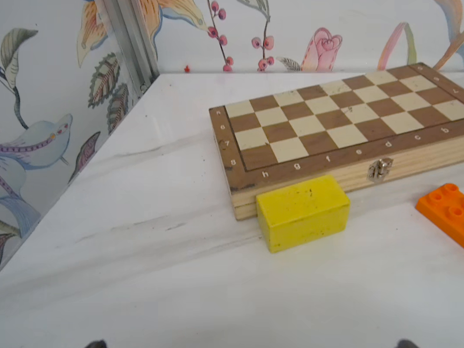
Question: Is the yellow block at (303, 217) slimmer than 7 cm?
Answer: Yes.

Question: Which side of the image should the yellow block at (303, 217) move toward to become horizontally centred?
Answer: Left.

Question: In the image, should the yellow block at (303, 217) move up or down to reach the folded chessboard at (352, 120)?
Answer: Up.

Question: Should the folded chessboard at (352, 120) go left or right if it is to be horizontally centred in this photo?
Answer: Left.

